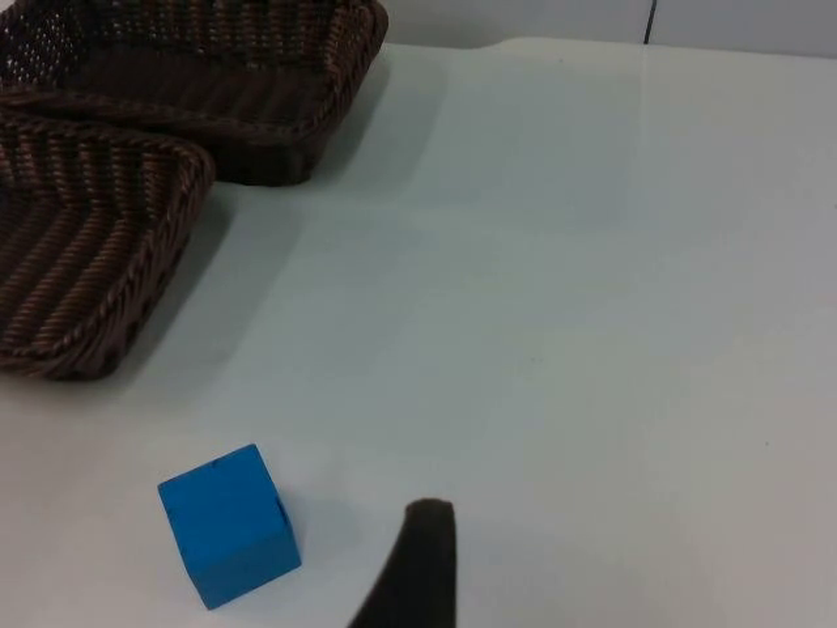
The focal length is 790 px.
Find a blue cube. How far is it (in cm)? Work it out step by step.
Position in the image: (229, 539)
Edge pixels: (202, 464), (256, 588)
Size in pixels = √((256 − 202)² + (588 − 464)²) = 135 px
Physical size ≈ 6.7 cm
Distance from the camera = focal length × physical size ÷ size in pixels = 790 × 6.7 ÷ 135 = 39.2 cm
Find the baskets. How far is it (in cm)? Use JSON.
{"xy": [279, 111], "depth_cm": 62.6}
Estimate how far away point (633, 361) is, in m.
0.486
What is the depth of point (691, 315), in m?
0.508
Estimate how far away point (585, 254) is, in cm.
54.6
